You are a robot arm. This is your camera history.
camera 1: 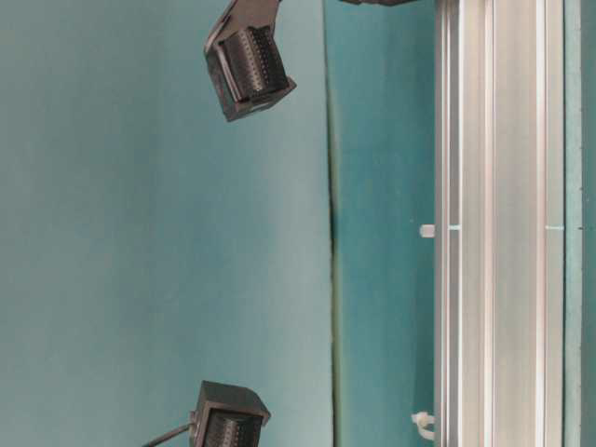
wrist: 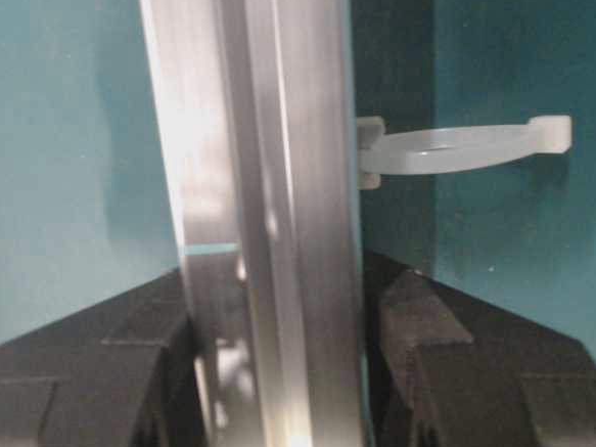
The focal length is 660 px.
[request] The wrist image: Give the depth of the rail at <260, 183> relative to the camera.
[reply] 111 mm
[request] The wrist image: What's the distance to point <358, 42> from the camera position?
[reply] 147 mm
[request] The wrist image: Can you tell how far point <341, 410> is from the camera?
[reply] 123 mm
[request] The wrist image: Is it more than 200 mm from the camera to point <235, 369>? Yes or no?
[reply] no
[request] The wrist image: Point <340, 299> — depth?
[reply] 117 mm
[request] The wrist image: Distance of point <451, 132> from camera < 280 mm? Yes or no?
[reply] yes
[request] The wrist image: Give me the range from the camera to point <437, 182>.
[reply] 159 mm
